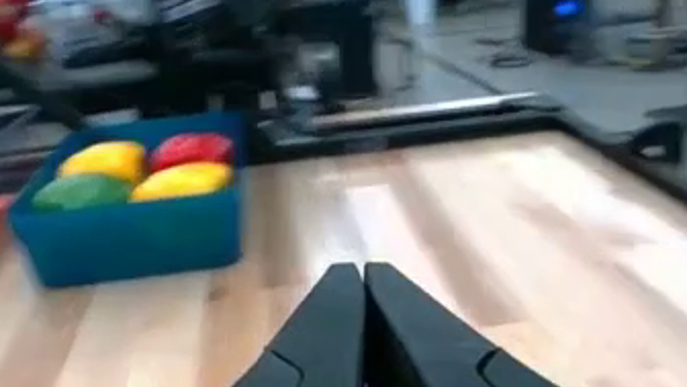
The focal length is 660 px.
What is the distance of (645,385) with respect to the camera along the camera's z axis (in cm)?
37.3

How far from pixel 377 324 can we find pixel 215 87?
0.689 meters

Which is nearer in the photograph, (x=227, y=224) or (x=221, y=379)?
(x=221, y=379)

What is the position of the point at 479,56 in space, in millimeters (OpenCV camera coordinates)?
(925, -943, 4612)

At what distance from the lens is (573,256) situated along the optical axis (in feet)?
1.685

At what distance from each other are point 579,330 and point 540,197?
0.711ft

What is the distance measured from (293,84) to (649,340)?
487mm

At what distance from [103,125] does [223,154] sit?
0.162m

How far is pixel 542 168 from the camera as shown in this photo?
2.276ft

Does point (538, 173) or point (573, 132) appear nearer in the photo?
point (538, 173)

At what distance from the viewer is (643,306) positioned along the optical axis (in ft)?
1.462

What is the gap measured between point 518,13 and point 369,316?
5100 mm

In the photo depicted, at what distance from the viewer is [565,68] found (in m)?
4.372

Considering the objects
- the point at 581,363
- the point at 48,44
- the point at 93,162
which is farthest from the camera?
the point at 48,44

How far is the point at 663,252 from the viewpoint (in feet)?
1.677

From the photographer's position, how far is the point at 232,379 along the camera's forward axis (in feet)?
1.305

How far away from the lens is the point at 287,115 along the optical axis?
2.670 feet

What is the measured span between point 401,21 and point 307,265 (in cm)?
442.5

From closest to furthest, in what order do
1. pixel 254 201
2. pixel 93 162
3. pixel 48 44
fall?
pixel 93 162, pixel 254 201, pixel 48 44

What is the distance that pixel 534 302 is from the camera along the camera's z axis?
0.459m

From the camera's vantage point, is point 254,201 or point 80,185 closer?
point 80,185

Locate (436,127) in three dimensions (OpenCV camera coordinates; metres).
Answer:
(0.110, -0.079, 0.804)

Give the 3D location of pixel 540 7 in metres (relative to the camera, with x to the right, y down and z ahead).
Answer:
(1.302, -1.238, 4.471)
